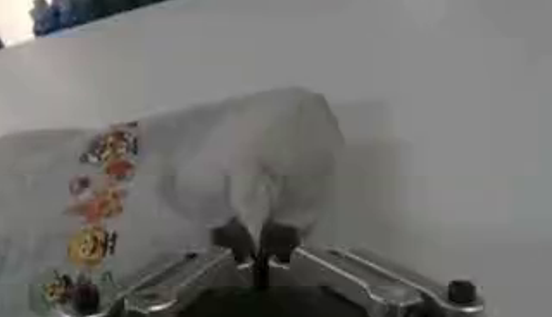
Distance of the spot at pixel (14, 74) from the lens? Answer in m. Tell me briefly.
0.501 m, roughly.
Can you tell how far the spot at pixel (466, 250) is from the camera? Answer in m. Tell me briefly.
0.227 m from the camera.
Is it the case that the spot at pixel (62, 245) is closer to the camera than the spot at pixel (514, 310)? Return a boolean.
False
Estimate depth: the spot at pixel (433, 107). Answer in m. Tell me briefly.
About 0.298 m.
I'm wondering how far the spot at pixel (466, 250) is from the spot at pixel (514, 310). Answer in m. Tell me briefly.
0.030 m
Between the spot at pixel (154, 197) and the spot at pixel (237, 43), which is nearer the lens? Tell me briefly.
The spot at pixel (154, 197), by the look of it.
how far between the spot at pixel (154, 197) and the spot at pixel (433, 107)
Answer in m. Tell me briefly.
Roughly 0.149 m.
